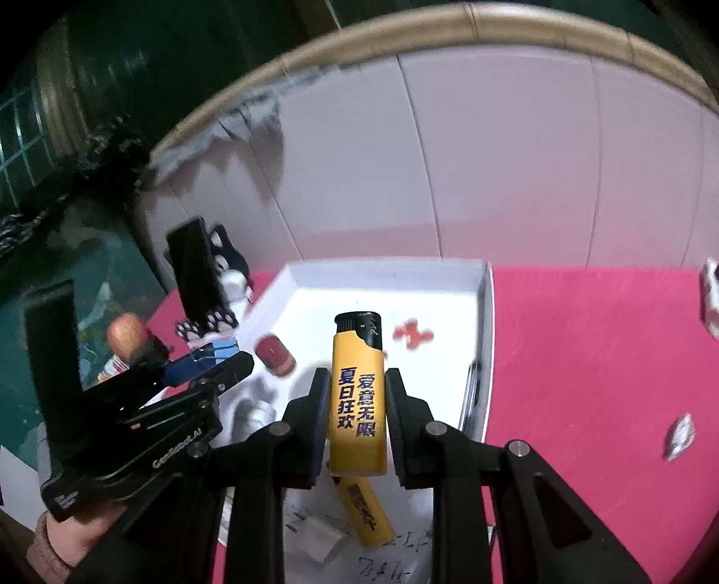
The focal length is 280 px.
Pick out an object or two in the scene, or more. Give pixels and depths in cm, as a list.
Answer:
- clip (215, 352): 19.0 cm
- yellow lighter (358, 400): 10.5 cm

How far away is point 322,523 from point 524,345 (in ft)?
0.74

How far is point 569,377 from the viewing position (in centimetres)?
17.8

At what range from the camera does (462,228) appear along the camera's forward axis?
0.934 ft

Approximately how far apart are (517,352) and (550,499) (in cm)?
19.6

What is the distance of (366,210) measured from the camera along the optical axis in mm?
307

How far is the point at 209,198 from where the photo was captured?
0.35 metres

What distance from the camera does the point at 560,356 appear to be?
0.20 m

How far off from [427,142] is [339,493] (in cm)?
31.2

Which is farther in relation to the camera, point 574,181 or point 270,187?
point 270,187

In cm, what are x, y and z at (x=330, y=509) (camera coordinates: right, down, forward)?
(-2.0, 15.6, 16.4)

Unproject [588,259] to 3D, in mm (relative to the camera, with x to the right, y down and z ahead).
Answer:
(278, -52, 243)

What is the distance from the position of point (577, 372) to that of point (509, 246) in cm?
16.1

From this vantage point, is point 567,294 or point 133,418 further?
point 567,294

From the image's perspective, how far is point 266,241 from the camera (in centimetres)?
38.5

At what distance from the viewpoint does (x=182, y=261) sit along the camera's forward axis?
333 mm

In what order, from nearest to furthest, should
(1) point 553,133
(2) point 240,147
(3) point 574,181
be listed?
1. (1) point 553,133
2. (3) point 574,181
3. (2) point 240,147

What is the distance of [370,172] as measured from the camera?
0.27 m
